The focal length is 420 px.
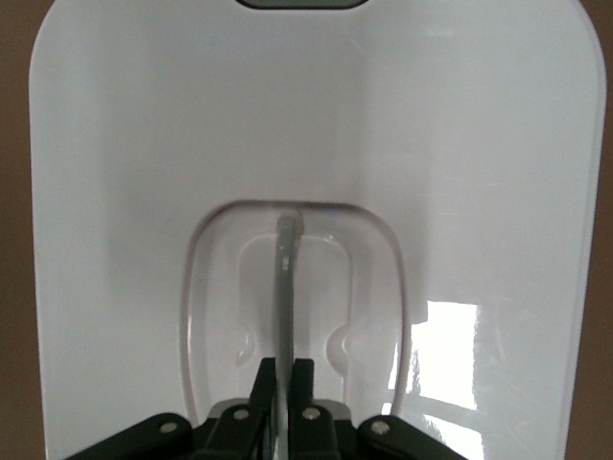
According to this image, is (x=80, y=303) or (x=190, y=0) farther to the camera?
(x=80, y=303)

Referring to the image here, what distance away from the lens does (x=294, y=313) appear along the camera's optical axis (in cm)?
17.7

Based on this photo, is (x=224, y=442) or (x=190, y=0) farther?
(x=190, y=0)

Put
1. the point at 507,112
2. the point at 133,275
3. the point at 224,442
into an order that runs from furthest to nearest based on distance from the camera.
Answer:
the point at 133,275, the point at 507,112, the point at 224,442

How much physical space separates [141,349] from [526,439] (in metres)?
0.172

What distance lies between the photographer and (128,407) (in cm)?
19.1

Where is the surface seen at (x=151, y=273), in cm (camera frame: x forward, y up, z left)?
(18.1, -1.9, 6.8)

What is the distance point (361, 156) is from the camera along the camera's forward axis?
16.4 centimetres

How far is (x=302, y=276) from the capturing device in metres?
0.175

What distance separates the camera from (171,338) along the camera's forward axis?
183 mm

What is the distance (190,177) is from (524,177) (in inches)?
5.21

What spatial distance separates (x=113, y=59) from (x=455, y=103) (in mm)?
135

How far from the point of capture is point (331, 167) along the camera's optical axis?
0.166 meters

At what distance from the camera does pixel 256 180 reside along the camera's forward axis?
170 millimetres

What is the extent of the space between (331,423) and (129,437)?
0.053 metres

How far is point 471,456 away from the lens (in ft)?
0.580

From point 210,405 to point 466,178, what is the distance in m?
0.149

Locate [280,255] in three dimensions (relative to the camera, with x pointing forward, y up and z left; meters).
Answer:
(0.171, -0.010, 0.011)

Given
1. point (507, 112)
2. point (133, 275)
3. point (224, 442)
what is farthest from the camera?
point (133, 275)

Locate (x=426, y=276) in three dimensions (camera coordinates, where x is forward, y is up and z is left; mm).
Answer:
(169, -19, -49)

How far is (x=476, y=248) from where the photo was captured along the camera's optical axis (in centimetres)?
16.4

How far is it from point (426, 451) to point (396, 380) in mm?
78
